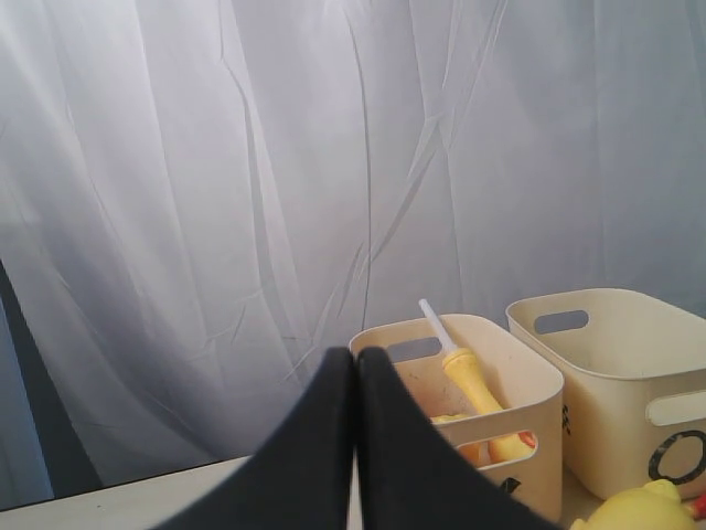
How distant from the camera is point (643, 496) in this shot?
44.6cm

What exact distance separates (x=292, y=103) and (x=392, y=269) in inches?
11.72

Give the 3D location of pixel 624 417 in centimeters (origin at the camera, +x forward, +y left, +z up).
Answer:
(50.8, -25.2, -16.4)

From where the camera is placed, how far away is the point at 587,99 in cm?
85.4

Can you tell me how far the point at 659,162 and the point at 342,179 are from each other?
0.515m

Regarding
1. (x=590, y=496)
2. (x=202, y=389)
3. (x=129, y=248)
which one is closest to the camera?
(x=590, y=496)

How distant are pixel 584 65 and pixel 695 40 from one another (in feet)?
0.591

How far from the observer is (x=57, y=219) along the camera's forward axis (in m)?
0.806

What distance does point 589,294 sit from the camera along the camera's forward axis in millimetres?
746

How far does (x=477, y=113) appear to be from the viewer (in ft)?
2.747

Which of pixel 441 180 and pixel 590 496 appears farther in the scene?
pixel 441 180

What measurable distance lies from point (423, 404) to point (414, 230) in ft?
0.887

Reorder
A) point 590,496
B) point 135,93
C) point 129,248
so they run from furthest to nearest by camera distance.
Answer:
point 129,248, point 135,93, point 590,496

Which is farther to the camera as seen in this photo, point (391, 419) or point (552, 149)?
point (552, 149)

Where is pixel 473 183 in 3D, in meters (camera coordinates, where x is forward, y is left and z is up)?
(0.857, -0.192, 0.089)

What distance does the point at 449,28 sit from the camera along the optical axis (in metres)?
0.808

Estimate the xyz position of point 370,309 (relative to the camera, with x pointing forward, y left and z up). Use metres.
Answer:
(0.873, -0.029, -0.112)

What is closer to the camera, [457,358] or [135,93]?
[457,358]

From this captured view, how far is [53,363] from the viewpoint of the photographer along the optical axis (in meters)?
0.909

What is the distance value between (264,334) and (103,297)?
0.836 feet

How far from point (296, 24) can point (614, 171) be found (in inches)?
21.62

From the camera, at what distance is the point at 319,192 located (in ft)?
2.698

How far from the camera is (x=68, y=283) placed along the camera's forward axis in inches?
33.74
